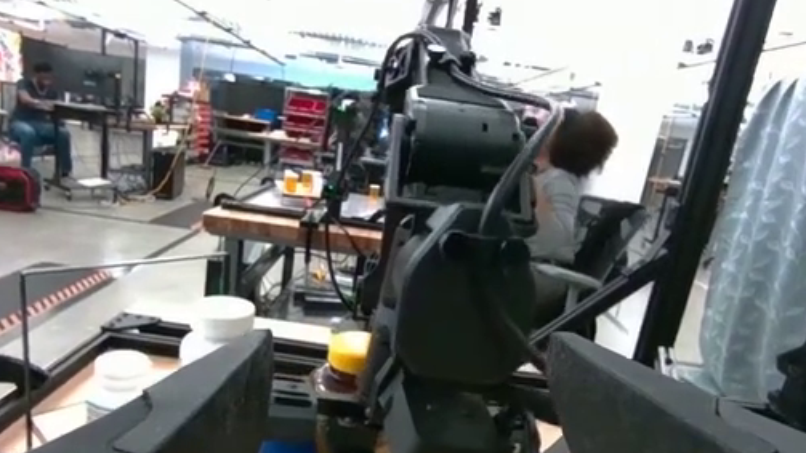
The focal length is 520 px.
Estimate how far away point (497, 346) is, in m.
0.258
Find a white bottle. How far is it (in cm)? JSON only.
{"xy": [221, 312], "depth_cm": 42.7}
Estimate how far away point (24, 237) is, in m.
3.752
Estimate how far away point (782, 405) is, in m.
0.720
